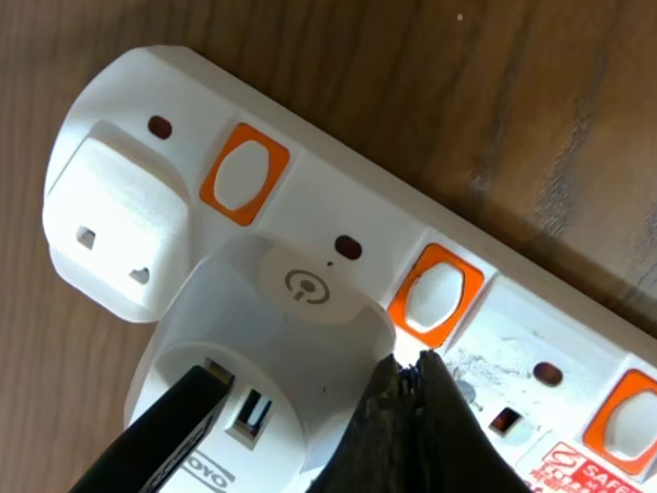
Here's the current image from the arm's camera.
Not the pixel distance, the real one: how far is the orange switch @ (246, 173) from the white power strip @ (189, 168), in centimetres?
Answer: 1.5 centimetres.
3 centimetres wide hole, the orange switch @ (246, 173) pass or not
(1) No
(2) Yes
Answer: (2)
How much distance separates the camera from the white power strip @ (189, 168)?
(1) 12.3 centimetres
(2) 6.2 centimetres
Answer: (1)
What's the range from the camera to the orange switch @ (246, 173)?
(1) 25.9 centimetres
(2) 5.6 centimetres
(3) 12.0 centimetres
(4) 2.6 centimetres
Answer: (3)
